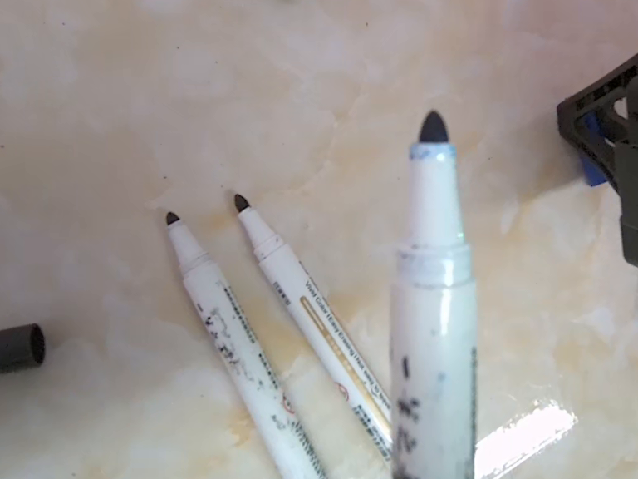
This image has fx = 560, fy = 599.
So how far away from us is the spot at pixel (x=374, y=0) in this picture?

24.4 cm

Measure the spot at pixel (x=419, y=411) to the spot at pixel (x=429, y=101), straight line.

18.5 cm

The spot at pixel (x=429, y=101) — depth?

24.3 cm

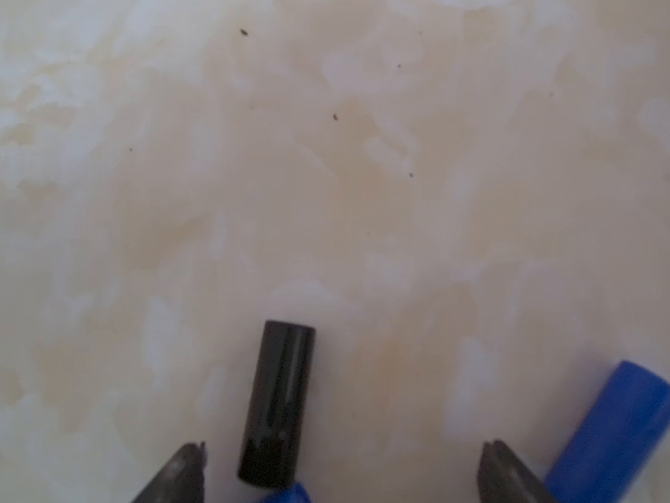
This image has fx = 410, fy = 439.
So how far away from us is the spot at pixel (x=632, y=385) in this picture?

9.2 cm

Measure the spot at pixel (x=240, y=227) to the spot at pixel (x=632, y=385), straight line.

10.3 cm

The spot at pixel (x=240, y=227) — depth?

11.5 cm

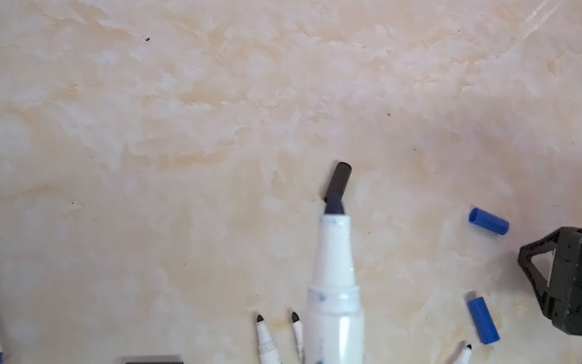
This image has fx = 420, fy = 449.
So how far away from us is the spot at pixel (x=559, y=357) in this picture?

33.7 cm

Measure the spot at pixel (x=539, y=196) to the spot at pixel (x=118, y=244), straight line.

38.0 cm

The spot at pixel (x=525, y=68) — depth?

46.9 cm

